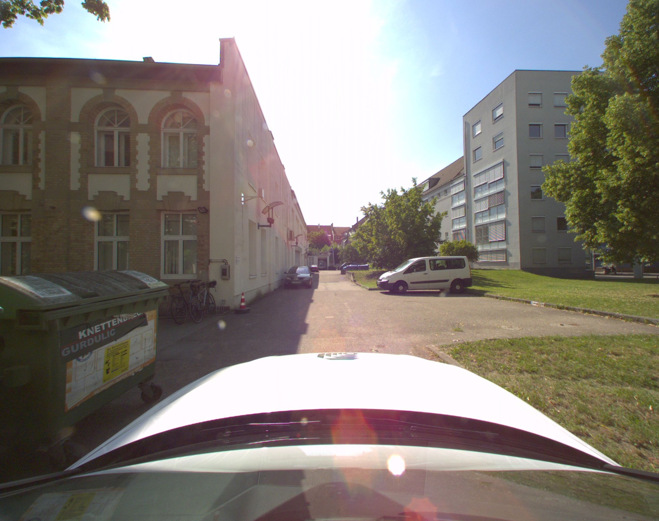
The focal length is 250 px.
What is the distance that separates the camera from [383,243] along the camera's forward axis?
65.6 feet

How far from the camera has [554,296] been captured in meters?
9.83

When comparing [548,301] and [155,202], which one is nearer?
[155,202]

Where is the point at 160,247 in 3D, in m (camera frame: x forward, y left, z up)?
(8.18, 5.75, 0.38)

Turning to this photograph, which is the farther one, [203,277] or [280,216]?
[280,216]

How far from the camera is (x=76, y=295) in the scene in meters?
1.91

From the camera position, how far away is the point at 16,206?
25.3 ft

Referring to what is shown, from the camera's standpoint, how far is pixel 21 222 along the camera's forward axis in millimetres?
8505

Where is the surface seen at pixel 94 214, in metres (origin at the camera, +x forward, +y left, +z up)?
(8.08, 7.86, 1.44)

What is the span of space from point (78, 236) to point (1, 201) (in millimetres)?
2493

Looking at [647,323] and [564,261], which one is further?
[564,261]

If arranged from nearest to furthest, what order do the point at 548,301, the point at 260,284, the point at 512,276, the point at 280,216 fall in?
the point at 548,301 → the point at 260,284 → the point at 280,216 → the point at 512,276

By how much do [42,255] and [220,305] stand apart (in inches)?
232

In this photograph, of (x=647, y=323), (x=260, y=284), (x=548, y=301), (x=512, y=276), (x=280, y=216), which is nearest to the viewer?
(x=647, y=323)

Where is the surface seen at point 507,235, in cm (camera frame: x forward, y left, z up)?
(2544, -1793, 244)

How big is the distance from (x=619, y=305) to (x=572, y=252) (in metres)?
22.1

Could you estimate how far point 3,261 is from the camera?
798 cm

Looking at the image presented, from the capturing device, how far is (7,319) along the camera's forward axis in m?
1.43

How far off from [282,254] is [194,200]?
9.91m

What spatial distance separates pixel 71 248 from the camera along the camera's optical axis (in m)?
7.79

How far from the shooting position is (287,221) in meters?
20.7

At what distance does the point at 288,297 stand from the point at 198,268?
4277 mm

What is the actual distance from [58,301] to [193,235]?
7184mm
